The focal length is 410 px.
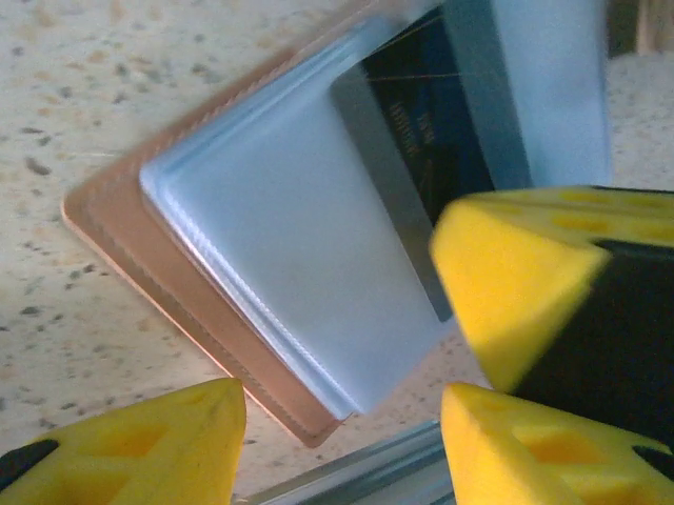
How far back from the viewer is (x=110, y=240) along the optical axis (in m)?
0.088

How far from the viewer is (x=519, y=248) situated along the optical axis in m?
0.076

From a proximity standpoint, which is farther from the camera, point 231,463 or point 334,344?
point 334,344

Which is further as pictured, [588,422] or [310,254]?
[310,254]

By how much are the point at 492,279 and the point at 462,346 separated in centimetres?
9.3

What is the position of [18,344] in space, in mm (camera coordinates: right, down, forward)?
(-68, 20, 86)

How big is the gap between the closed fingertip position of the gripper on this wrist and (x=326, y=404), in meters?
0.040

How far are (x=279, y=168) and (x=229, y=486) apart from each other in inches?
2.66

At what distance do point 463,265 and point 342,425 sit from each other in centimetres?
8.5

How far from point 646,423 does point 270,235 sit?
79mm

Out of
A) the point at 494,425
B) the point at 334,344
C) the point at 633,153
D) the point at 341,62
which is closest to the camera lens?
the point at 494,425

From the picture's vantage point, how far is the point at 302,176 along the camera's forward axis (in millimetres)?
95

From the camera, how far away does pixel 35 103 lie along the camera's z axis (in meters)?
0.075

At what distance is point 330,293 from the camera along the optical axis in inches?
4.33

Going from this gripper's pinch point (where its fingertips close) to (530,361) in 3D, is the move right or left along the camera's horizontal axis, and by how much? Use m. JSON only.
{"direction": "right", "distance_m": 0.035}

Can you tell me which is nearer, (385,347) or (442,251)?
(442,251)

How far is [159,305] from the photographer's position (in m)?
0.098

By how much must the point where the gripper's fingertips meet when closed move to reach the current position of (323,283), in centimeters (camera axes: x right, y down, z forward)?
(-0.5, -2.6, 1.5)

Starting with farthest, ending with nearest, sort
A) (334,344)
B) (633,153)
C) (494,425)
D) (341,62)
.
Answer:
(633,153), (334,344), (341,62), (494,425)

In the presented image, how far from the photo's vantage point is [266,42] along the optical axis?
3.60 inches

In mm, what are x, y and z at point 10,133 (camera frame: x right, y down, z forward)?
(-60, -22, 74)

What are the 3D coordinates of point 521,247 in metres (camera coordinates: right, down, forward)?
(0.034, -0.001, 0.075)

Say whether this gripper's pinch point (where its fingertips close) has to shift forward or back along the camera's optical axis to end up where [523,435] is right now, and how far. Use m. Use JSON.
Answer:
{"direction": "back", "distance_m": 0.025}

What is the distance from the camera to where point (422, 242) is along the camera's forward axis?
0.120m

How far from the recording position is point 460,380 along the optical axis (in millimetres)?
175

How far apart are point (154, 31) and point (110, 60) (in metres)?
0.010

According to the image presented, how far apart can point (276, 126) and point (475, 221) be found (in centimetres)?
4.7
